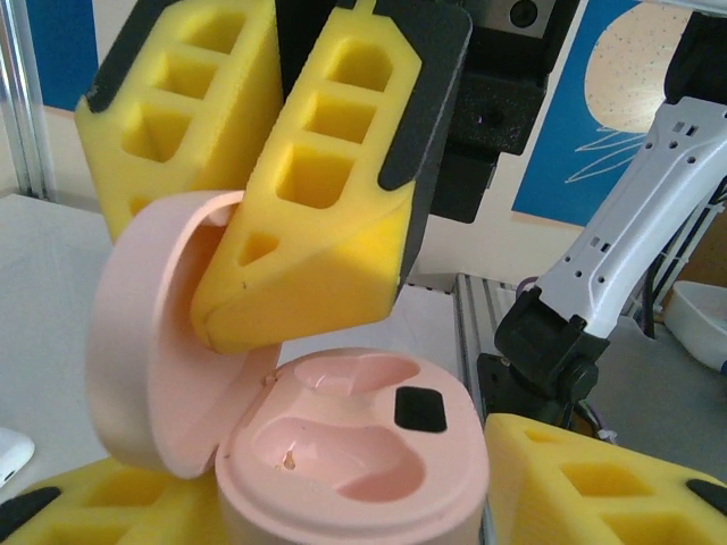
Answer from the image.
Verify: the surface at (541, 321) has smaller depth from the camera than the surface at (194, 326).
No
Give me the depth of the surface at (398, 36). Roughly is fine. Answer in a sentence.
I'd estimate 79 millimeters.
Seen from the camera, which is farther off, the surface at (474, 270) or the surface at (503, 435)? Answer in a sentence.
The surface at (474, 270) is further away.
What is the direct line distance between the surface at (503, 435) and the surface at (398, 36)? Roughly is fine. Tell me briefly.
Roughly 77 millimeters in a straight line.
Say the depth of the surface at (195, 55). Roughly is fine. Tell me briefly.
Roughly 80 millimeters.
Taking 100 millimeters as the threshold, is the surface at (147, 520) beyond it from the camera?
No
